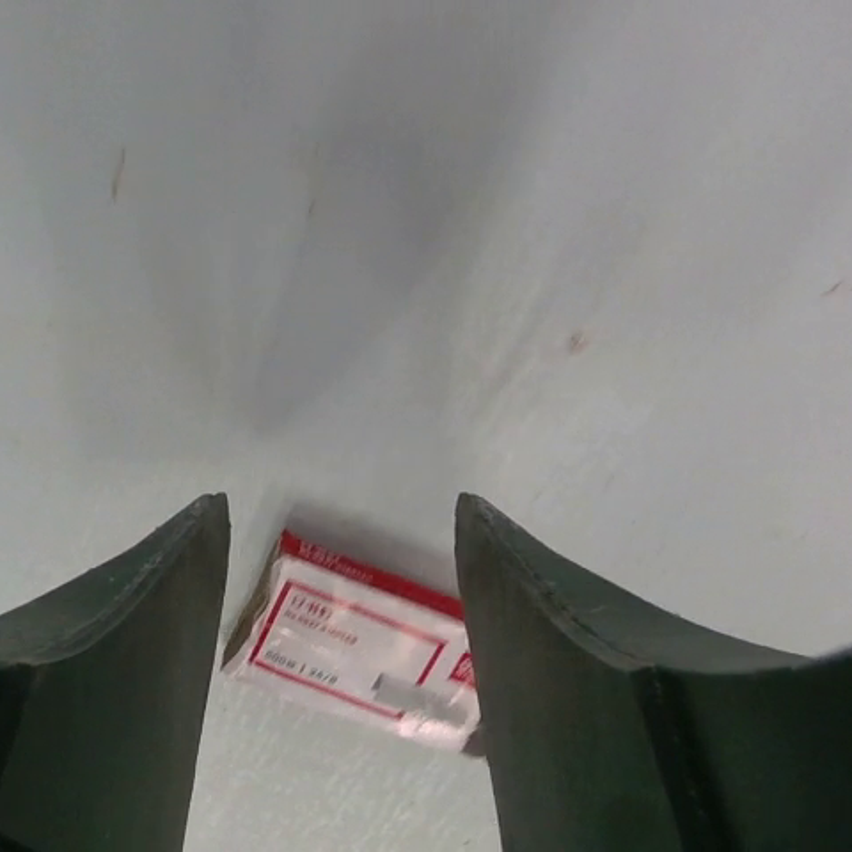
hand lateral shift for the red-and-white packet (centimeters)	0.6 right
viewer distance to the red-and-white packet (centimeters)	16.6
